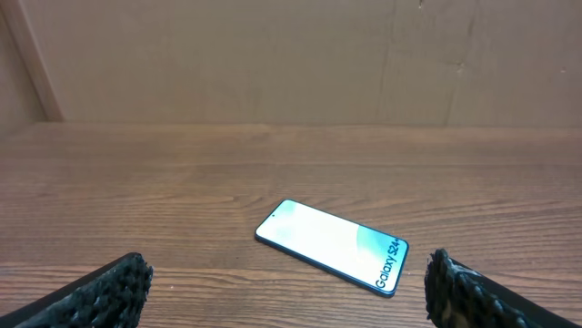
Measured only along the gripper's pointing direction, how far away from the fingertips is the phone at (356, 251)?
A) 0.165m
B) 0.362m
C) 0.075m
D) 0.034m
A)
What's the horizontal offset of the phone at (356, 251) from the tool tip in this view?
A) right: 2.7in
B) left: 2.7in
A)
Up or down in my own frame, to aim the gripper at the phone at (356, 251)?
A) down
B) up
A)
